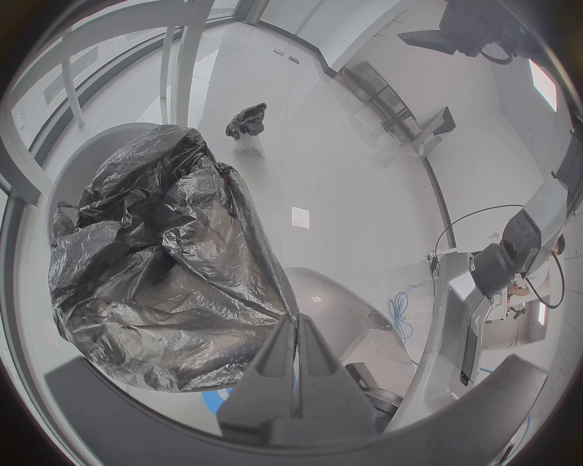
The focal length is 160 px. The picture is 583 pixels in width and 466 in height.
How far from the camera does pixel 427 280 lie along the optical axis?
3.252ft

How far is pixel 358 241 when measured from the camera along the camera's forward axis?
25.34 inches

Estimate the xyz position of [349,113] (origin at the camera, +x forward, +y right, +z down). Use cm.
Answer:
(106.6, 47.5, -99.6)

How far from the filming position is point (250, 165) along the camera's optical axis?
0.500 metres

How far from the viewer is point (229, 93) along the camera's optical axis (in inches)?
20.45

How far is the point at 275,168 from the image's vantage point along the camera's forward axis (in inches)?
21.23

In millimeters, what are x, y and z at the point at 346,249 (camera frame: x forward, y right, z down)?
(599, 214, 66)

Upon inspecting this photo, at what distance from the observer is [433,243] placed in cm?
128.8

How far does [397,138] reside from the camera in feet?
5.464

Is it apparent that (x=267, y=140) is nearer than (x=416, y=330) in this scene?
Yes

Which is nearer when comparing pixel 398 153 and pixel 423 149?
pixel 398 153

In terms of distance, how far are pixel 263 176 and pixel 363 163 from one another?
0.683 meters

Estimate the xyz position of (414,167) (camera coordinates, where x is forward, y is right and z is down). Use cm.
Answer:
(167.9, 162.7, -87.3)

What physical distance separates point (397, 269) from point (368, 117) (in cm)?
150.7

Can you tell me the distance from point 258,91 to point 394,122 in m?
2.112

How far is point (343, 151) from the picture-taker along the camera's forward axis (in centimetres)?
78.7

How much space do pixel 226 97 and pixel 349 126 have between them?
2.727ft

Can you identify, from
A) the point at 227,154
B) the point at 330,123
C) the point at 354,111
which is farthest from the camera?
the point at 354,111

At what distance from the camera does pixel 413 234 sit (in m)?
1.008

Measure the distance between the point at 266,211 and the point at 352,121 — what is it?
3.680 ft

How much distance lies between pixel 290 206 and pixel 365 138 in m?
0.993

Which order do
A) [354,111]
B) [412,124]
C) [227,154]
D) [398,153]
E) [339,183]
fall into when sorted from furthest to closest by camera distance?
[412,124] > [398,153] > [354,111] > [339,183] > [227,154]
